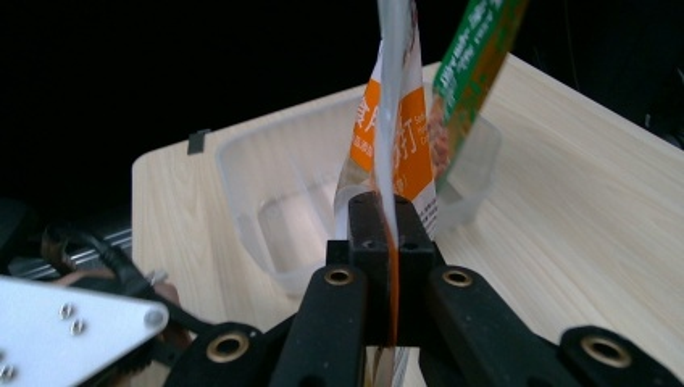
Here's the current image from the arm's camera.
camera range to the spot at (305, 141)	37.4 centimeters
camera range to the spot at (278, 279)	27.7 centimeters
line length the spot at (305, 141) to the spot at (655, 100)	130.7 centimeters
depth gap the spot at (655, 100) vs the spot at (642, 234)	79.1 centimeters
the spot at (321, 115) range from camera	36.5 centimeters
larger camera distance the spot at (328, 344) or the spot at (271, 213)	The spot at (271, 213)
